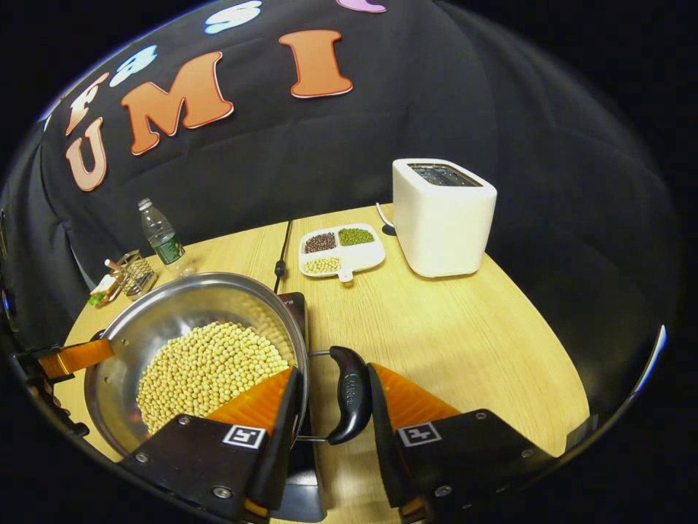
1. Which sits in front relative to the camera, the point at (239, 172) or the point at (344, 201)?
The point at (239, 172).
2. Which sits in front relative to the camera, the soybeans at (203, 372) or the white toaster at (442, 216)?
The soybeans.
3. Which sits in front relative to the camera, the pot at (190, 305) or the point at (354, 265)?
The pot at (190, 305).
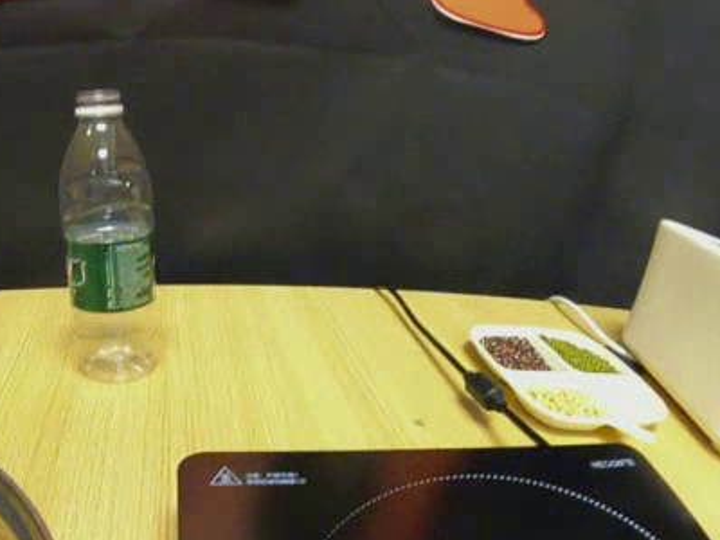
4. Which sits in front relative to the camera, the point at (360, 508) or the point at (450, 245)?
The point at (360, 508).
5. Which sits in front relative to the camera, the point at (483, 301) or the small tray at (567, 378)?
The small tray at (567, 378).
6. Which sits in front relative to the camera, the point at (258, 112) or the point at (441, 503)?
The point at (441, 503).
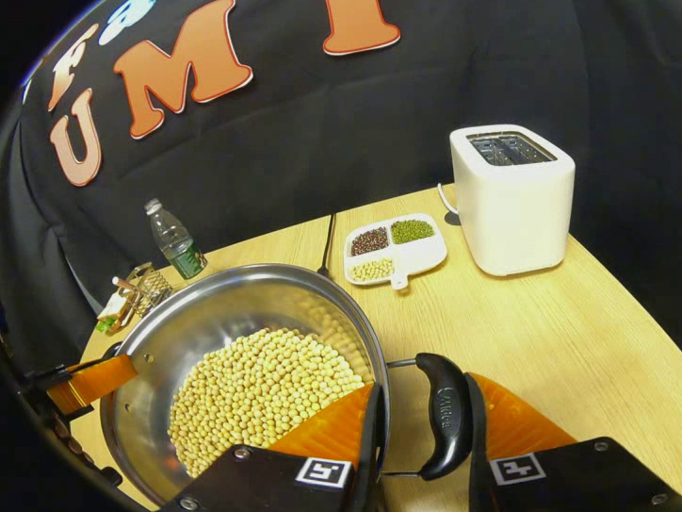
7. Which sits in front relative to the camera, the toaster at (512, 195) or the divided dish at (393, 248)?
The toaster.
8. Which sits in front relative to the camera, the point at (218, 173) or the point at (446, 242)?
The point at (446, 242).
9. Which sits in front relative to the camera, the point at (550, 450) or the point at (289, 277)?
The point at (550, 450).
